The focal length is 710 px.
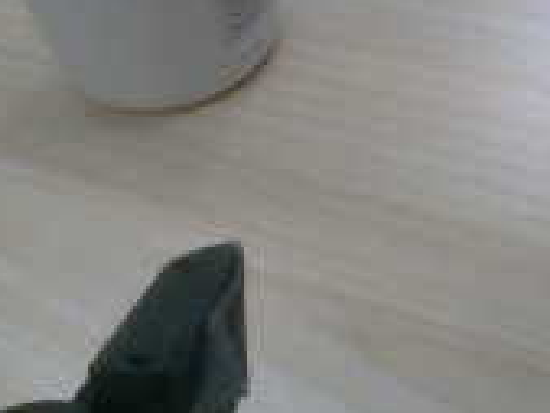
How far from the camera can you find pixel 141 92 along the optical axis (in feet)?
0.691

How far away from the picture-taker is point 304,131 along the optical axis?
19.9cm

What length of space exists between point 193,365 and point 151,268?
4.01 inches

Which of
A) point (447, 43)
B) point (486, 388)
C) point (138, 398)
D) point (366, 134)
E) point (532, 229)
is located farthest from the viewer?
point (447, 43)

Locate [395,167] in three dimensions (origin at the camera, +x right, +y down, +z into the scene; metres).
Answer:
(0.032, -0.010, 0.184)

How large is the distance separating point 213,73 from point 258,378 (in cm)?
9.6

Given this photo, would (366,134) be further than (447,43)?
No

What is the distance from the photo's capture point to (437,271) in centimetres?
15.9

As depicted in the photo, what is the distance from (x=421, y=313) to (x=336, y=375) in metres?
0.023

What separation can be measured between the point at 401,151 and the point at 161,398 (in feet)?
0.427

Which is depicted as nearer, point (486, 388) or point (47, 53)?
point (486, 388)

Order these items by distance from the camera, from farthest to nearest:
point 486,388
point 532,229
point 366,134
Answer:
point 366,134, point 532,229, point 486,388

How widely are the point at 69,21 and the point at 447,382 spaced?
137 mm

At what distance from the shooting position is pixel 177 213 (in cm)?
18.7

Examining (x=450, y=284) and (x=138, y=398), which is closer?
(x=138, y=398)

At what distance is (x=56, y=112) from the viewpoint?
0.225 m

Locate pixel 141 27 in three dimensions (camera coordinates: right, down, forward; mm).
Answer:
(-34, -47, 194)

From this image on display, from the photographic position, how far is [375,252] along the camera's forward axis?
0.166 metres

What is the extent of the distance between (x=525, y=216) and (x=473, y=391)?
0.049m

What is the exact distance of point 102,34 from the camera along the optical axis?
0.648 feet

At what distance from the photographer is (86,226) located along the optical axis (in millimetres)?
190

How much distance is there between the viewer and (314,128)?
7.84 inches

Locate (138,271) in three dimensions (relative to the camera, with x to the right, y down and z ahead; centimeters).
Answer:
(-3.3, 1.6, 17.6)
